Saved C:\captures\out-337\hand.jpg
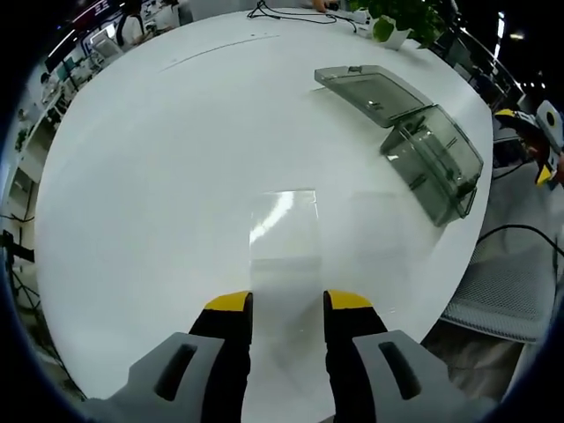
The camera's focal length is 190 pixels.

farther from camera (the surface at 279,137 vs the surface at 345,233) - The surface at 279,137.
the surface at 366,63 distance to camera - 27.2 cm.
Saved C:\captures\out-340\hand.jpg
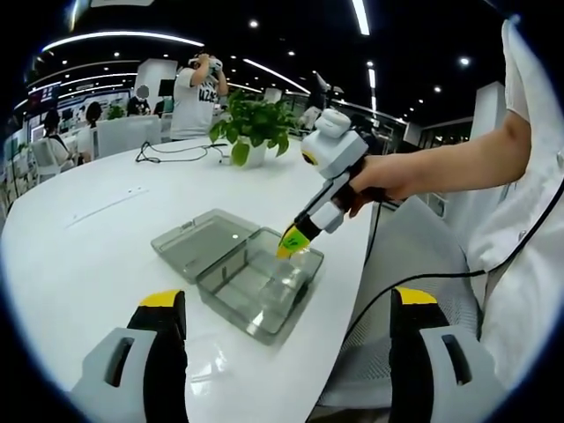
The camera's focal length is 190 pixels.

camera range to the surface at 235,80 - 453.0 cm.
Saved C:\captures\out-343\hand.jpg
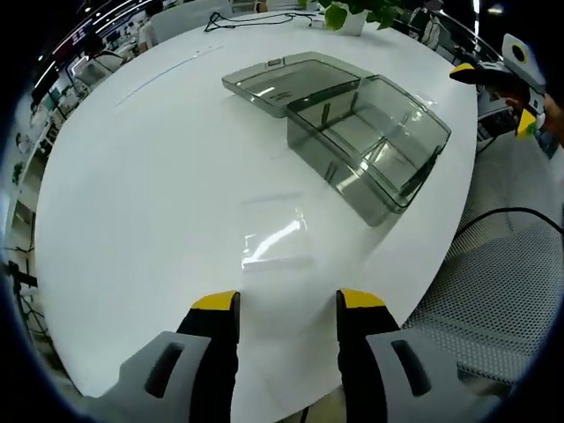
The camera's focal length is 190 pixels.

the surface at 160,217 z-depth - 14.0 cm.
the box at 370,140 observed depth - 17.6 cm.
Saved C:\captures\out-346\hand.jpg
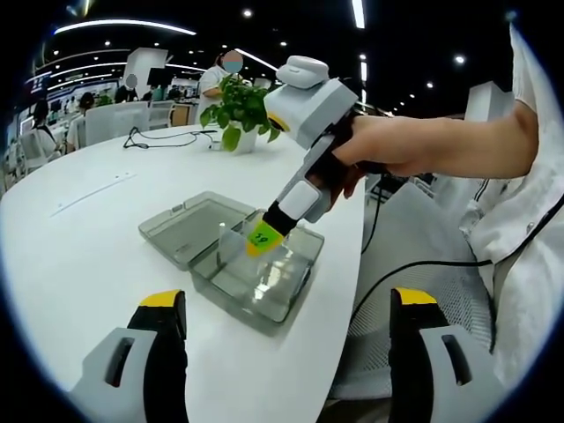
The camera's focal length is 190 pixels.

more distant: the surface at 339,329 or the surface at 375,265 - The surface at 375,265.
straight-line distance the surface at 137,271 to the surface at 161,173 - 33.0 cm.
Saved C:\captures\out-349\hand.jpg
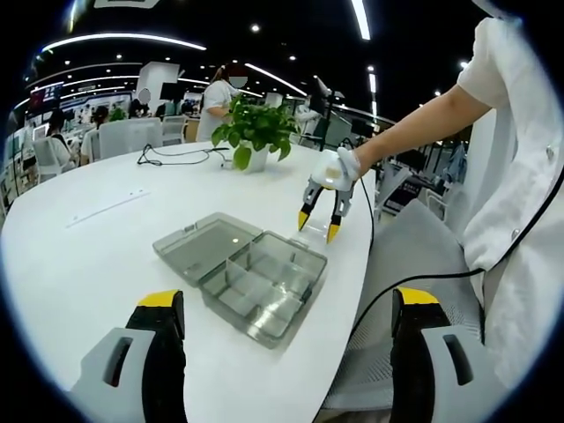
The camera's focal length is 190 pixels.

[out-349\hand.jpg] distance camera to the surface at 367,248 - 40.8 cm.
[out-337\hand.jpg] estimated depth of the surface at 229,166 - 15.7 cm.
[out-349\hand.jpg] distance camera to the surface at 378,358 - 14.3 cm.
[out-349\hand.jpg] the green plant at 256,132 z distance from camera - 63.5 cm.
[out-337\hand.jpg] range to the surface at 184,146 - 16.1 cm.
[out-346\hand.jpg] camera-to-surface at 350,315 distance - 21.1 cm.
